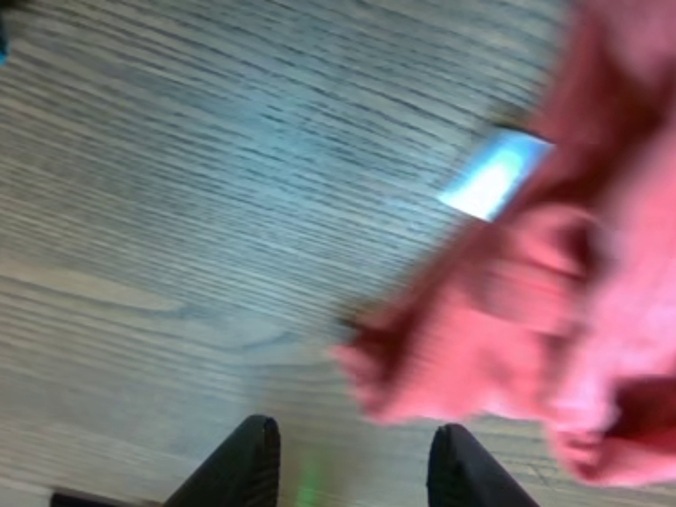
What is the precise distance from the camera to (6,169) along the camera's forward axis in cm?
18.8

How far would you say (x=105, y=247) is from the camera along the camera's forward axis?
20.7 cm

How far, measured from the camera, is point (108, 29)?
15.1 centimetres

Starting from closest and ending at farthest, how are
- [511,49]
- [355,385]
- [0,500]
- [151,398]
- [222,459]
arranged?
[222,459] → [511,49] → [355,385] → [151,398] → [0,500]

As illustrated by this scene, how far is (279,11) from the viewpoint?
142mm

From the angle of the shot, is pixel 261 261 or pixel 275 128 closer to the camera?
pixel 275 128

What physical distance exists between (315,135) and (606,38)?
0.08m

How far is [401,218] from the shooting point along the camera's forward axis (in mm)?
181

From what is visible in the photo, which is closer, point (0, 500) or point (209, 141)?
point (209, 141)

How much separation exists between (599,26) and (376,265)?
0.10m

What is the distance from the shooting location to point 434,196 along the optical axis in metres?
0.17

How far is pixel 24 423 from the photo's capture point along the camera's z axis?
0.987 feet

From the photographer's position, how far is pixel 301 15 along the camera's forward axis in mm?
142

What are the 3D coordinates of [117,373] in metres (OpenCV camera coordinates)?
(-0.096, 0.052, 0.259)

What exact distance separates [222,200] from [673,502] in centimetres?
26.0

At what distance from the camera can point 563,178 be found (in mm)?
154

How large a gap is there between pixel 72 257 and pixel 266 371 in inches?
3.43

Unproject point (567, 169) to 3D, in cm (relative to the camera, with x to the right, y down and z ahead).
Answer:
(6.1, -2.2, 15.3)

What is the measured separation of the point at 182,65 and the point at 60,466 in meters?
0.27

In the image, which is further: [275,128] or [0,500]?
[0,500]

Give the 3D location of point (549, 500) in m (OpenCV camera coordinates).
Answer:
(0.106, 0.124, 0.292)

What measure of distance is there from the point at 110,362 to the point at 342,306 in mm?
111

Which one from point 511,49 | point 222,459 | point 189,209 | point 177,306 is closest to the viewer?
point 222,459
